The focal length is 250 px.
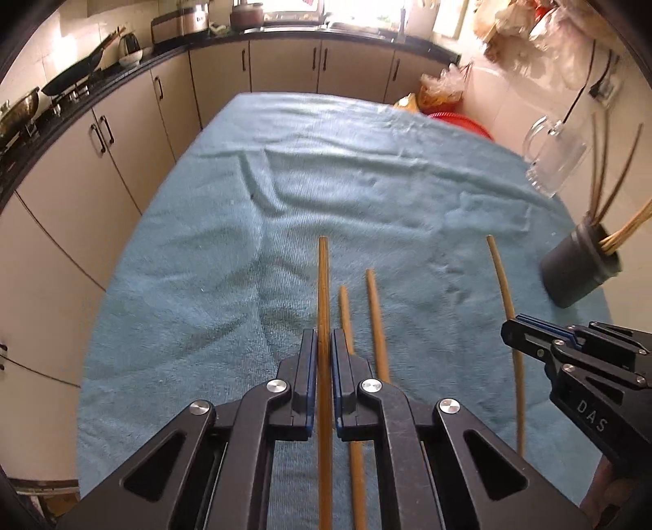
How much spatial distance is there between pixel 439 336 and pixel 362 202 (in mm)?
145

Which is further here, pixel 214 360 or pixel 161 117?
pixel 161 117

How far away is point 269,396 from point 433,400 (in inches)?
5.44

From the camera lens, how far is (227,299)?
17.5 centimetres

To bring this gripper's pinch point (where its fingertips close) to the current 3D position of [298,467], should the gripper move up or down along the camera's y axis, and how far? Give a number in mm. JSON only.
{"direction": "down", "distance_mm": 88}

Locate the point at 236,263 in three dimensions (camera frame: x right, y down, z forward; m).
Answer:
(-0.070, -0.006, 0.191)

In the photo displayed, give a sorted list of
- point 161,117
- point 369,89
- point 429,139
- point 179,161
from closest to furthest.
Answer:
point 179,161
point 429,139
point 161,117
point 369,89

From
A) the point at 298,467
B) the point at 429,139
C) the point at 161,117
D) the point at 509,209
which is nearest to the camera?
the point at 298,467

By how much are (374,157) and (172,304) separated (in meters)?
0.272

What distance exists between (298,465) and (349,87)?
1457 millimetres

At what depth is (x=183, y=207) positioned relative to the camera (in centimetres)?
21.5

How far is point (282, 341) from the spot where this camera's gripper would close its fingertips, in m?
0.046

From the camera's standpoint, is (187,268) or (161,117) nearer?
(187,268)

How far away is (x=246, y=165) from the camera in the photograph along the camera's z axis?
0.254 metres

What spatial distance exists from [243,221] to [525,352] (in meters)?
0.242

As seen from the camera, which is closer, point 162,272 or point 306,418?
point 306,418

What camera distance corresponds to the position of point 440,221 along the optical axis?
24.1 cm

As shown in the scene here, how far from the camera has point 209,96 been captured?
108.0cm

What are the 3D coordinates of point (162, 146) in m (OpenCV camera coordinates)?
(-0.799, -0.618, 0.939)

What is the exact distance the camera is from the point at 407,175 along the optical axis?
0.276m

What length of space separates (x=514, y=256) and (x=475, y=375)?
161 mm

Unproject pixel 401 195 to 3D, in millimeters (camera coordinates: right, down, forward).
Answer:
(85, -83, 255)

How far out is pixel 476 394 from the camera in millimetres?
154

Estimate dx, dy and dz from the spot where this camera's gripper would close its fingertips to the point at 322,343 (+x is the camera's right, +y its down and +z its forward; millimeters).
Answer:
(0, 0, -13)

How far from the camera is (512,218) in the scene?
0.877 ft

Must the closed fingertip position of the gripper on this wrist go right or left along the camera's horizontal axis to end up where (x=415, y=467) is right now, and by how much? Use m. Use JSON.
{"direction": "right", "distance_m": 0.021}

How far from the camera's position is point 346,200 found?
239 mm
